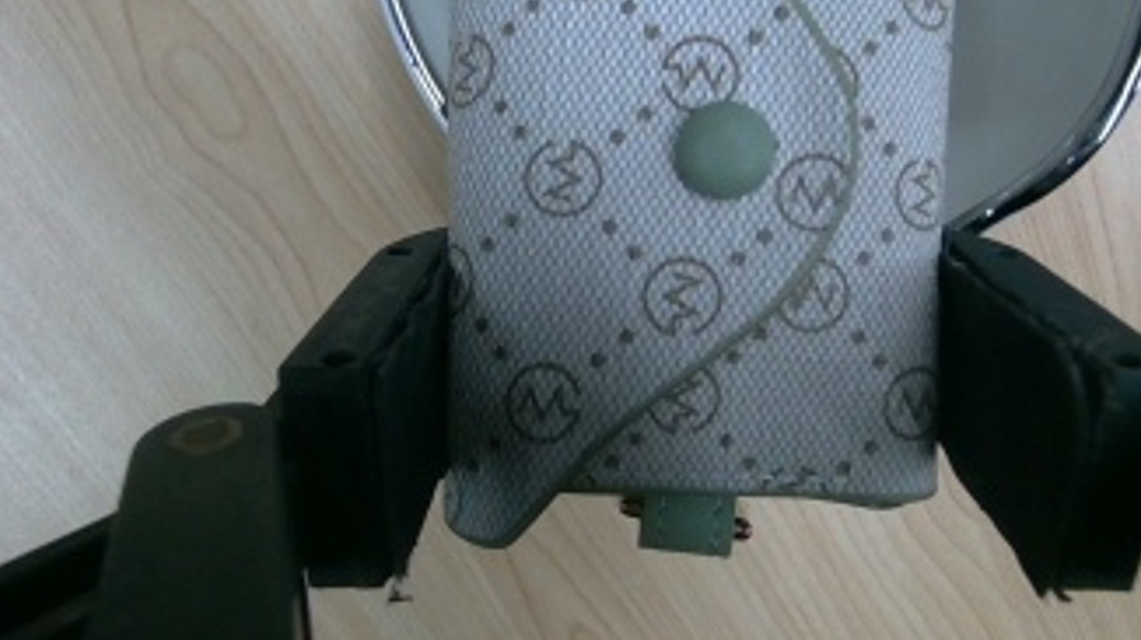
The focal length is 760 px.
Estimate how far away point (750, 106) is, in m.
0.074
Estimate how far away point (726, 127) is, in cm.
7.2
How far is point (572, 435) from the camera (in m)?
0.075
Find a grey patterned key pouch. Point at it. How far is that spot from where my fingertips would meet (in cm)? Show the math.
Where the fingertips would meet: at (685, 274), depth ≈ 11.2 cm
Grey patterned key pouch: at (698, 162), depth ≈ 7.2 cm
Ahead = object depth - fingertip depth = 7.2 - 11.2 = -4.0 cm
Right of the fingertips ≈ -0.2 cm
Down from the fingertips ≈ -1.3 cm
Total distance = sqrt(ahead^2 + right^2 + down^2) = sqrt((-4.0)^2 + (-0.2)^2 + (-1.3)^2) = 4.2 cm
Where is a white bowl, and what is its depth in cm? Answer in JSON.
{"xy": [1090, 5], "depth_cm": 12.2}
